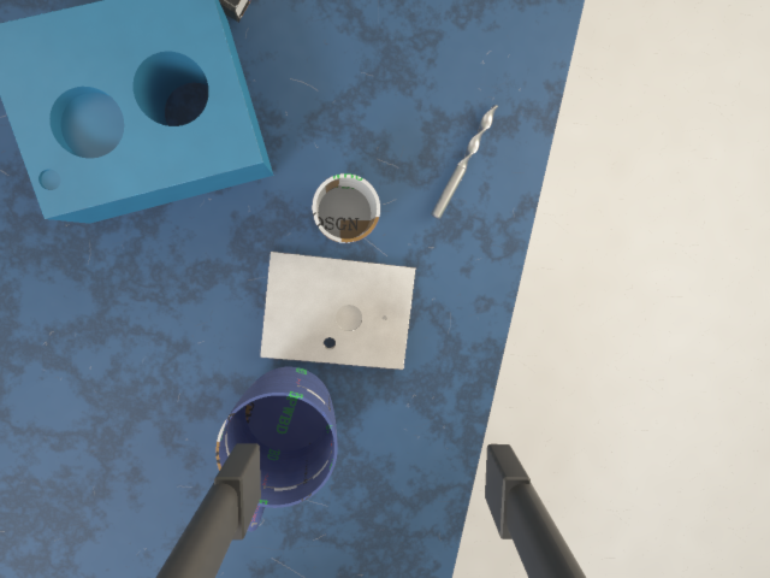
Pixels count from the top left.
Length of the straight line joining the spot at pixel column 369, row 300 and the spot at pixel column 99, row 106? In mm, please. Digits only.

255

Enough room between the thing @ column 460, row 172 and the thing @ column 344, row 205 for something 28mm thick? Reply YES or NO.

YES.

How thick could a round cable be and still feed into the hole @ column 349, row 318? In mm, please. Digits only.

24

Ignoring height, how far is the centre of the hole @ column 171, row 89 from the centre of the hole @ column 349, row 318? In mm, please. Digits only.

217

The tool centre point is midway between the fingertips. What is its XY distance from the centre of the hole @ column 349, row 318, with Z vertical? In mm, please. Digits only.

4

